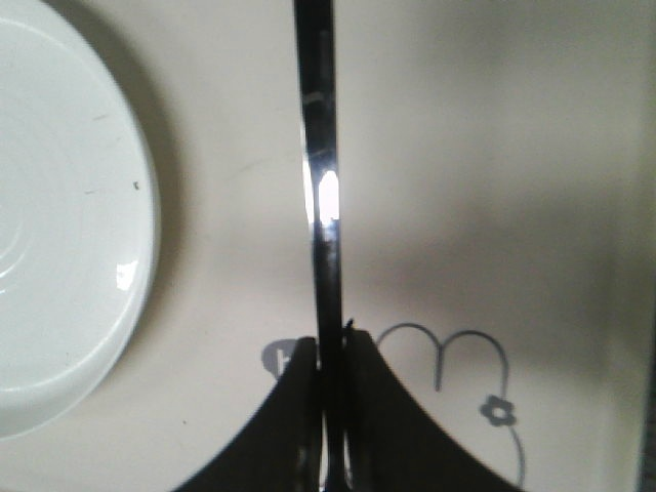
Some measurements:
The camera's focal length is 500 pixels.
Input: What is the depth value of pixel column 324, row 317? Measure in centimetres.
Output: 10.4 cm
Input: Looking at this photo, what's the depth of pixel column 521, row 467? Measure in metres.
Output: 0.180 m
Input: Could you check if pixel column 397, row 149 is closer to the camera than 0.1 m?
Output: no
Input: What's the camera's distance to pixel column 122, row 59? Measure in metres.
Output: 0.198 m
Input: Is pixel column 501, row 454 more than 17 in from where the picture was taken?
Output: no
